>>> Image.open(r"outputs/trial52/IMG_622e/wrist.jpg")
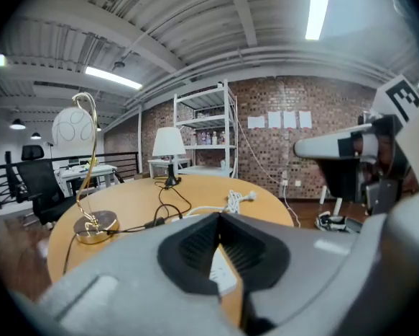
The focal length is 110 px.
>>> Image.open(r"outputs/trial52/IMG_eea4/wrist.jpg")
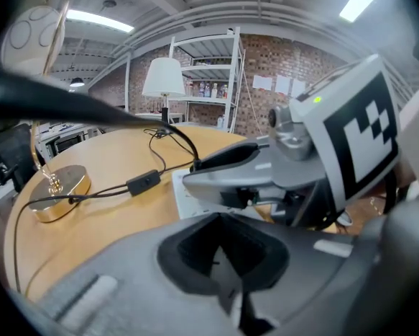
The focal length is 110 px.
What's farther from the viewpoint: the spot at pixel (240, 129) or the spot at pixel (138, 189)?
The spot at pixel (240, 129).
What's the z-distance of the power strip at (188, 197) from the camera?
0.14 meters.
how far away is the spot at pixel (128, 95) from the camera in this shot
2.08 meters.
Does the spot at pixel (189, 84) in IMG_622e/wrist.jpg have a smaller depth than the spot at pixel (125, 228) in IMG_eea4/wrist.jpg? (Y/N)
N.
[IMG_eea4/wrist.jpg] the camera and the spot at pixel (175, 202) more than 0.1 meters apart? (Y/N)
Y.
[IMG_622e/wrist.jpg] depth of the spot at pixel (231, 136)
1.82 meters.
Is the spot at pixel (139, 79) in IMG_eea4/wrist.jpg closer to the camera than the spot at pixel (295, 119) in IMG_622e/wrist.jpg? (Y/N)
N.
